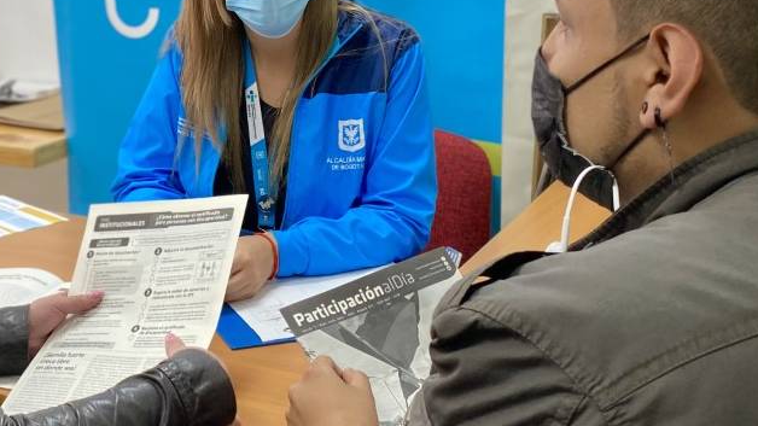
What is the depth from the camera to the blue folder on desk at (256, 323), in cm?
151.0
